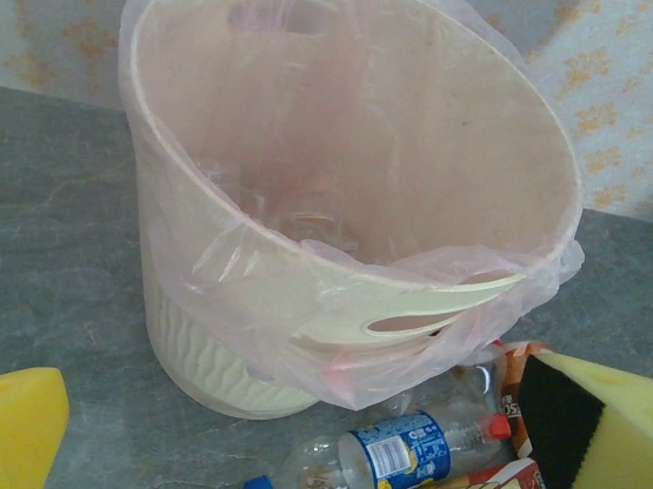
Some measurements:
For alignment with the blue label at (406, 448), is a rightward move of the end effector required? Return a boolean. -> True
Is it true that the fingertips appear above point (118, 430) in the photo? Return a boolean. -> True
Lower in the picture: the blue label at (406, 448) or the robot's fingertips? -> The blue label at (406, 448)
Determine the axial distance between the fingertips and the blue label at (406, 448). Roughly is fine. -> 0.19 m
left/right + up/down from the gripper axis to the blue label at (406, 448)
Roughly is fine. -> Right by 0.10 m / down by 0.27 m
